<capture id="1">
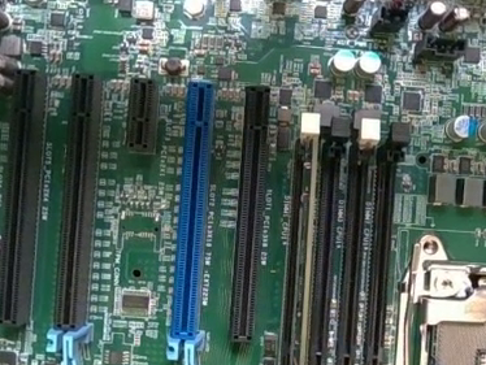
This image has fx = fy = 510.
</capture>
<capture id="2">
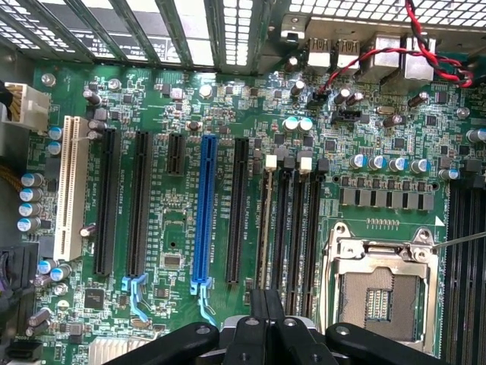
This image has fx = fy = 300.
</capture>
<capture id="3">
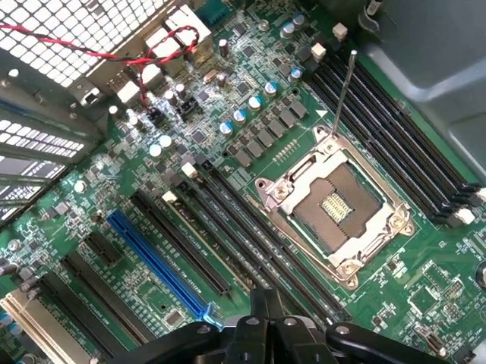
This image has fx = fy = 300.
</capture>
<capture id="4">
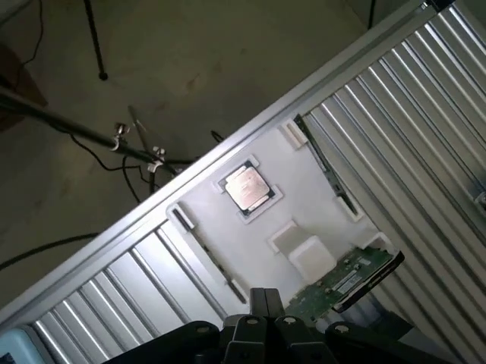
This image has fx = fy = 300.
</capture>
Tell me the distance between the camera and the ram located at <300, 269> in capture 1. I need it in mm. 188 millimetres
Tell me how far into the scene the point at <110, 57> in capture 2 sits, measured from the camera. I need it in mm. 185 millimetres
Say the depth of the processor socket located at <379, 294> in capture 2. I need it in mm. 193 millimetres
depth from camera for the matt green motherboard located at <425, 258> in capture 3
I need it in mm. 213 millimetres
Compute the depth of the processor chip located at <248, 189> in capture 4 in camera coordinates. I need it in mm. 352 millimetres
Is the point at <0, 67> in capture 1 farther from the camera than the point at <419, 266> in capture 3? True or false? false
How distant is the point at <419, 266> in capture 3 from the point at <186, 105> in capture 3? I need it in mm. 200 millimetres
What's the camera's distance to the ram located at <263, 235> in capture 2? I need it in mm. 193 millimetres
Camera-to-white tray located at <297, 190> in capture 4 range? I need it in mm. 367 millimetres
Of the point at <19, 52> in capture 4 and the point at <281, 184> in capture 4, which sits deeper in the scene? the point at <19, 52> in capture 4
